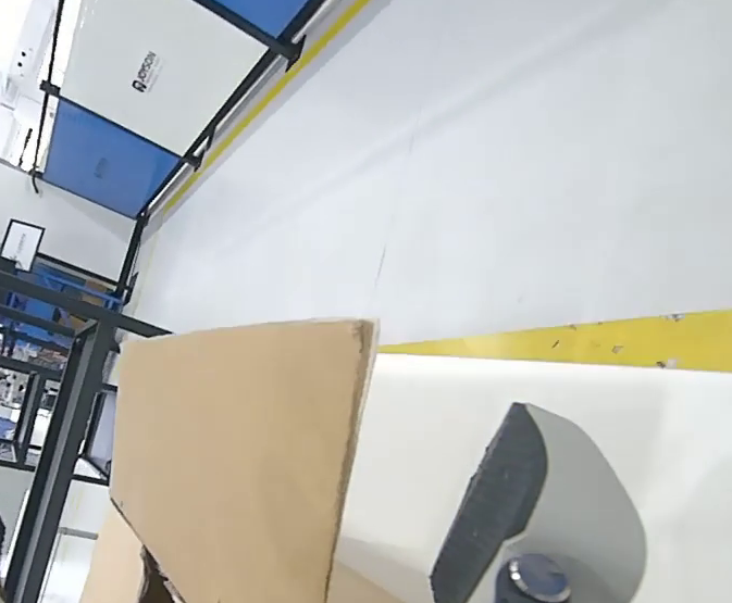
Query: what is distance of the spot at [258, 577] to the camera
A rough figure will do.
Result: 153mm
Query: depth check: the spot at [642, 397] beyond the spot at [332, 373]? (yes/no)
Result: yes
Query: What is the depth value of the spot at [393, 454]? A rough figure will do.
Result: 384mm
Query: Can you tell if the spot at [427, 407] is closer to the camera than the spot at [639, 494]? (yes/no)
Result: no
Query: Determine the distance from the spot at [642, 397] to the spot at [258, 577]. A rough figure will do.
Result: 196mm
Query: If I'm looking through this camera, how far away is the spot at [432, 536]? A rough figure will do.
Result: 327mm
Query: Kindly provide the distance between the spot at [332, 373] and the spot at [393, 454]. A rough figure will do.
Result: 260mm
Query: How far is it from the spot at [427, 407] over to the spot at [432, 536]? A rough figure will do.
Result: 87mm
